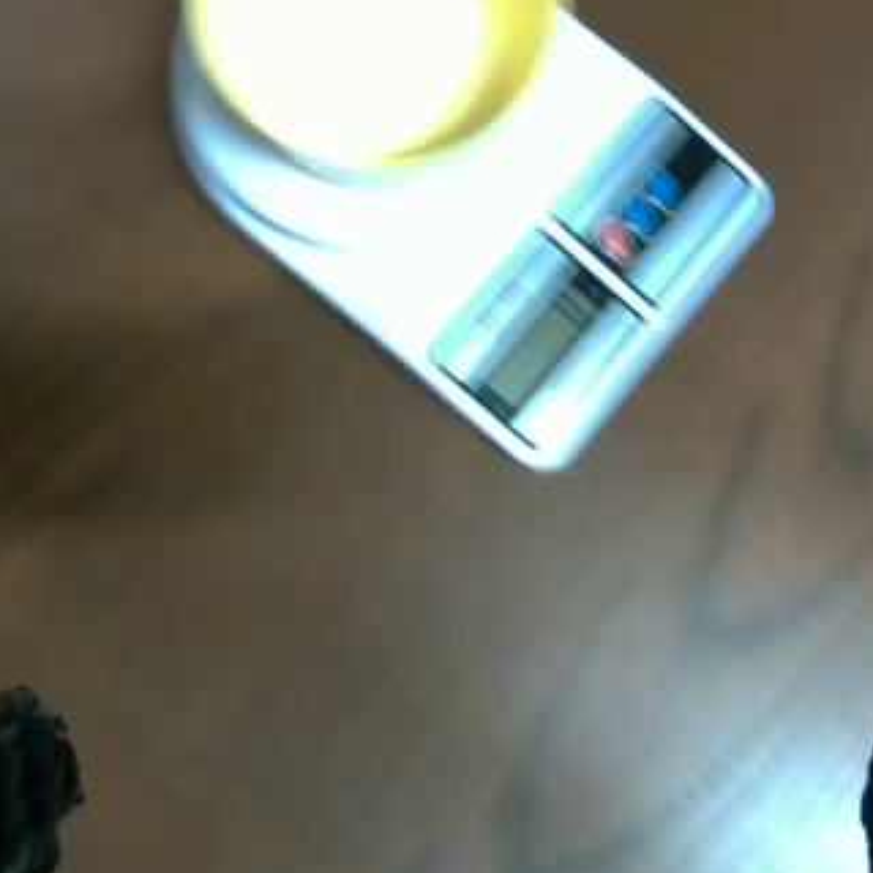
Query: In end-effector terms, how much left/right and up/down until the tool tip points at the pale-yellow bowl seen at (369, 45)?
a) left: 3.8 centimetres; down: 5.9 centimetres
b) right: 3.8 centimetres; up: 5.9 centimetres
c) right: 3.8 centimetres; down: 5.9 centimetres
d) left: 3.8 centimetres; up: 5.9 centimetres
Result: d
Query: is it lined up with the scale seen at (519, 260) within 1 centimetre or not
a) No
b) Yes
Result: a
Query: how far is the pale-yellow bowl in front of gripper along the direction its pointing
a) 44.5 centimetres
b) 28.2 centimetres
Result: b
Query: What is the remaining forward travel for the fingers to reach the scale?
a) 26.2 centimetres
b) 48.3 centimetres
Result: a
